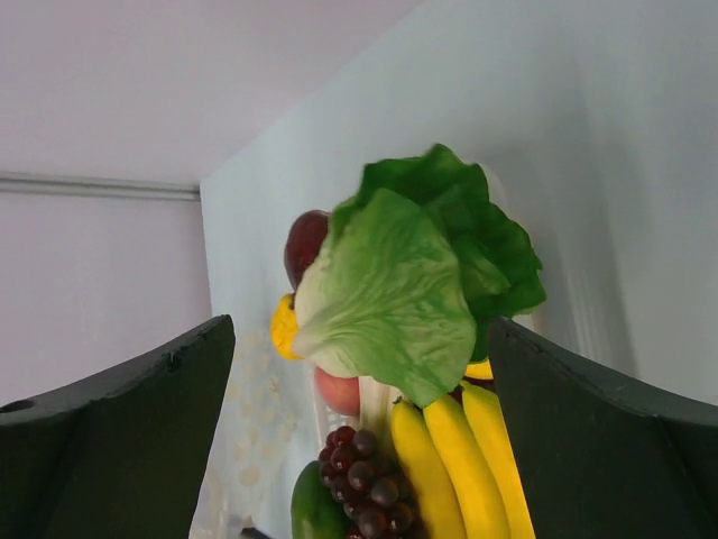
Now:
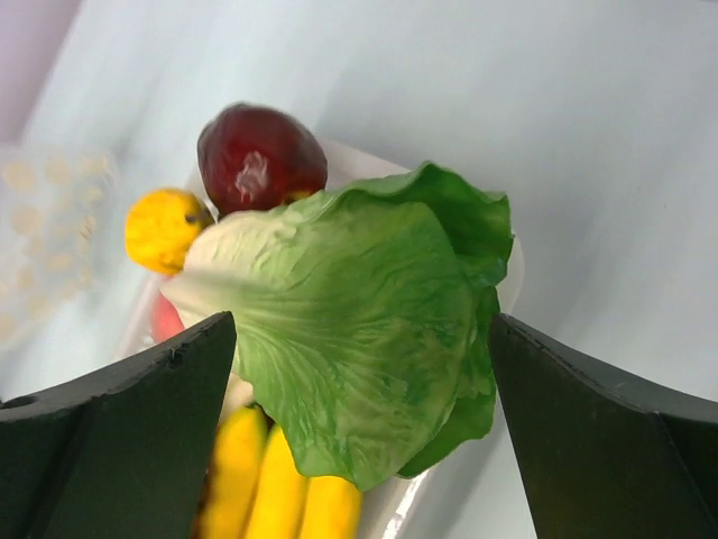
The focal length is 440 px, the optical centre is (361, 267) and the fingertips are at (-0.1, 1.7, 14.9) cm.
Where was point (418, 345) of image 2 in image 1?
[422, 272]
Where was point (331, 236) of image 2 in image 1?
[346, 246]
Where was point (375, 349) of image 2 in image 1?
[401, 293]
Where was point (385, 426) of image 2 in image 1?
[440, 337]
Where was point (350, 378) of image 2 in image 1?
[399, 321]
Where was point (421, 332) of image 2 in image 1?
[420, 263]
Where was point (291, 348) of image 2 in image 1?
[361, 328]
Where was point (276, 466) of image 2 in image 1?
[441, 436]
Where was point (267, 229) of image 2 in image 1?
[317, 270]
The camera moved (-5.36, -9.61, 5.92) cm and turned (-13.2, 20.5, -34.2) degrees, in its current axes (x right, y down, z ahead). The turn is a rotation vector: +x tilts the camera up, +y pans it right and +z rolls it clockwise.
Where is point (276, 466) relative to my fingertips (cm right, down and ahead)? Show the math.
Match in image 1: (441, 436)
Lens distortion: small
Corrected for the turn = (441, 436) rotated by (13.2, -20.5, 34.2) degrees = (213, 305)
Shift in y = 305 − 466 = -161 px
Pixels from centre = 305 − 267 = 38 px
Depth = (focal length × move down − pixels from centre × move ahead) ÷ shift = (440 × (-9.61) − 38 × 5.92) ÷ (-161) = (-4228.4 − 224.96) ÷ (-161) = -4453.36 ÷ (-161) = 27.7 cm
Right of the camera ≈ -5.4 cm
Down from the camera ≈ 12.7 cm
From the fingertips = (right, down, depth) − fingertips = (-5.4, 12.7, 27.7) − (-0.1, 1.7, 14.9) = (-5.3, 11.0, 12.8) cm
Between the fingers? no
